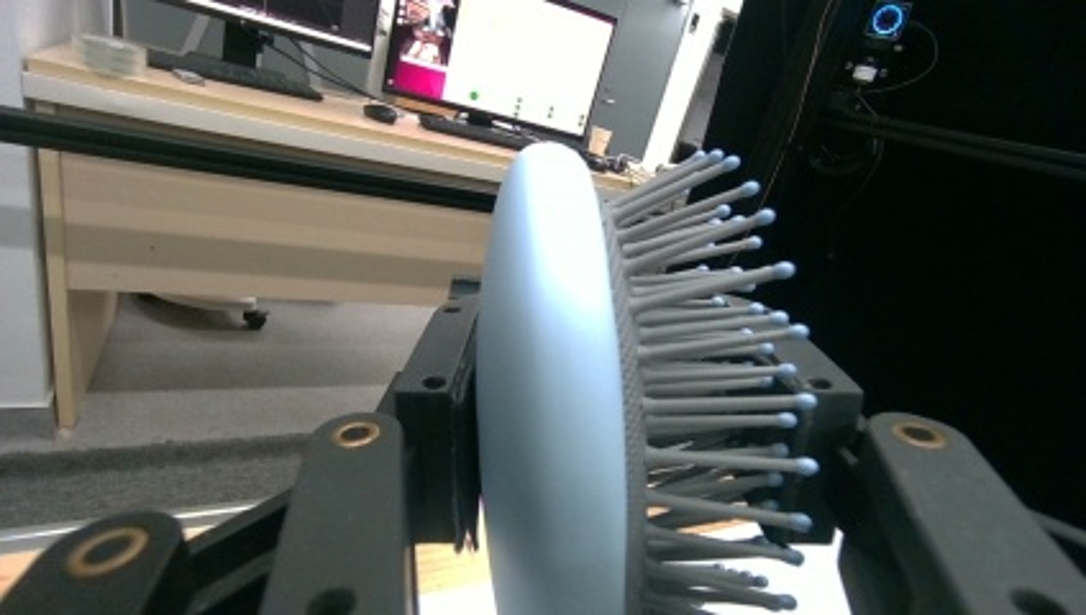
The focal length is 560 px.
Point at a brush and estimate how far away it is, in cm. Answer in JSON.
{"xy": [600, 485], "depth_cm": 6.7}
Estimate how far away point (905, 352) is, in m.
1.195
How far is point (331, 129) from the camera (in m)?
1.120
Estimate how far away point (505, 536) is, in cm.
7.3
